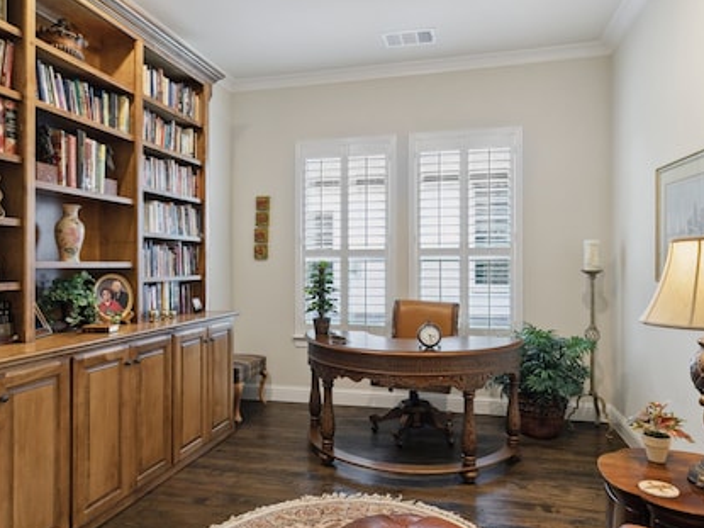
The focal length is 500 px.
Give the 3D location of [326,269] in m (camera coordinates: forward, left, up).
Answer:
(3.40, 0.17, -0.03)

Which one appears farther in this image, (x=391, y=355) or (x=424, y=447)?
(x=424, y=447)

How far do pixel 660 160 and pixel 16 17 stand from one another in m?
3.44

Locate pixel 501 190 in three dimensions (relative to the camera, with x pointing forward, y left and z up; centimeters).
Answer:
(413, -125, 61)

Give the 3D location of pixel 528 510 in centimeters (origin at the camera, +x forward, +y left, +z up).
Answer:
(262, -92, -128)

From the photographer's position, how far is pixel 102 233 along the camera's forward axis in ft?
10.2

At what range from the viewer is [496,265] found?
4.16m

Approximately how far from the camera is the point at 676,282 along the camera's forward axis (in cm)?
146

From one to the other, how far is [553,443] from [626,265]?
1.37 meters

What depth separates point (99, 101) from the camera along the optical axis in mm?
2890

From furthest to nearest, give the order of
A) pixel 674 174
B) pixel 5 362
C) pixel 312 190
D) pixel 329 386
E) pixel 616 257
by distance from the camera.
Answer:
pixel 312 190 > pixel 616 257 > pixel 329 386 > pixel 674 174 > pixel 5 362

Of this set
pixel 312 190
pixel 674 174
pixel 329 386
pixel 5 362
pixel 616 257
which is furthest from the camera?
pixel 312 190

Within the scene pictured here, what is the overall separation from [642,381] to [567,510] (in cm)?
111

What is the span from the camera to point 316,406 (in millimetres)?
3448

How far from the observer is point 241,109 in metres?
4.74

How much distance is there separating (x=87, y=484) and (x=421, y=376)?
174 cm

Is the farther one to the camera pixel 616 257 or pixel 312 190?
pixel 312 190

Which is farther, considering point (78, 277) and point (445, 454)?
point (445, 454)

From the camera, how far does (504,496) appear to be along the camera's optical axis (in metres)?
2.78

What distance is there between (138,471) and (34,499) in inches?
25.6

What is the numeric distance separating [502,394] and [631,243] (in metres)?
1.54

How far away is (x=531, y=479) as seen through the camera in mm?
2970

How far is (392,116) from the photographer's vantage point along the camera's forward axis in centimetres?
436
